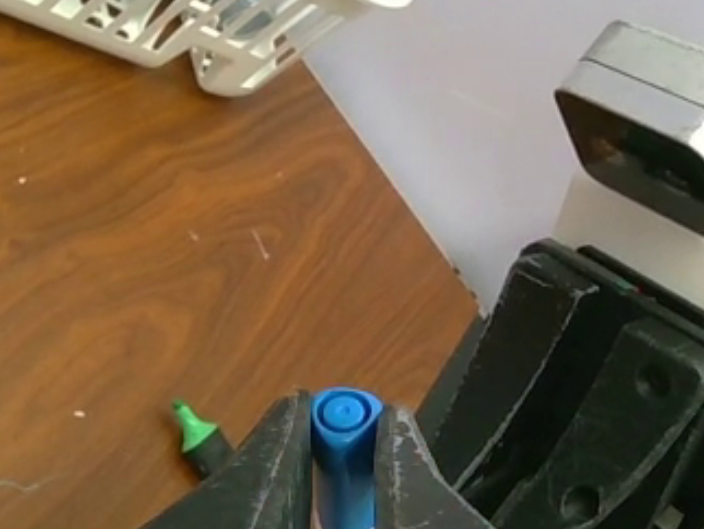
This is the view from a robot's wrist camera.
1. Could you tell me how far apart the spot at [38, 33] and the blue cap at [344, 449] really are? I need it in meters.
0.495 meters
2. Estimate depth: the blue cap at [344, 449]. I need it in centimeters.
13.5 centimeters
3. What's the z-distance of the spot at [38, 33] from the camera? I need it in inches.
21.8 inches
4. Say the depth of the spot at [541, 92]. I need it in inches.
30.7 inches
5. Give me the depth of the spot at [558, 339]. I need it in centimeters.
20.4 centimeters
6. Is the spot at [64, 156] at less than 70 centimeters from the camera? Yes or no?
yes
